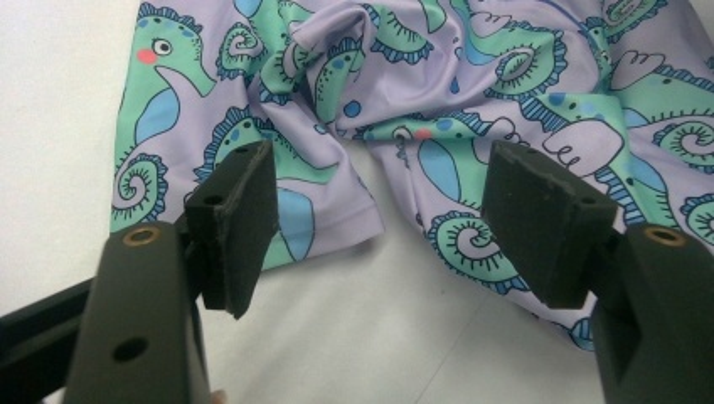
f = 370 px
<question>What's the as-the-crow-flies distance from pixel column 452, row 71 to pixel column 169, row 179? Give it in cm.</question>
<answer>13.2 cm.</answer>
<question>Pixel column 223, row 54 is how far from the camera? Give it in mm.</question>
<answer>178 mm.</answer>
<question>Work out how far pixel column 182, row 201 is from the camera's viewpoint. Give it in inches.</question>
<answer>5.8 in.</answer>
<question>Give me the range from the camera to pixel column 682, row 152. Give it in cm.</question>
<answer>17.0 cm.</answer>
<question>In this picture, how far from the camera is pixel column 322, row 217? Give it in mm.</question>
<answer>146 mm.</answer>
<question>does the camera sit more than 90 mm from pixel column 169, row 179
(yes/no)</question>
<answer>Yes.</answer>
